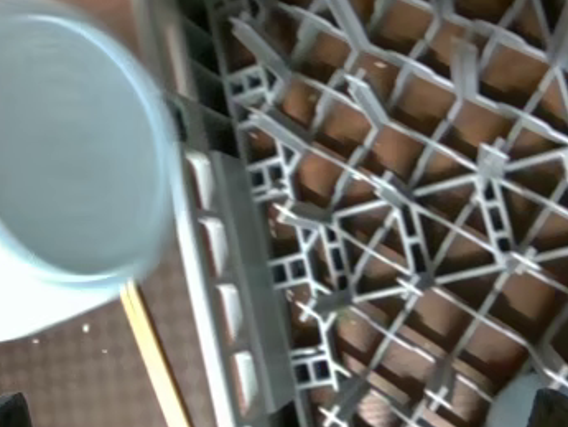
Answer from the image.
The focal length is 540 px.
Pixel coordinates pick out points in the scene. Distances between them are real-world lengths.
From point (389, 253) to point (259, 325) it is 9cm.
A string stretched from point (214, 178) to point (295, 258) would measure 8cm.
The range from the camera to point (295, 258) is 35cm.
Between point (214, 178) and point (10, 323), the one that comes first in depth is point (10, 323).
The real-world distance between point (550, 218) and point (10, 323) is approximately 28cm.
The camera sees point (415, 424) at a depth of 33cm.
From the viewpoint of this photo, point (550, 218) is 31cm away.
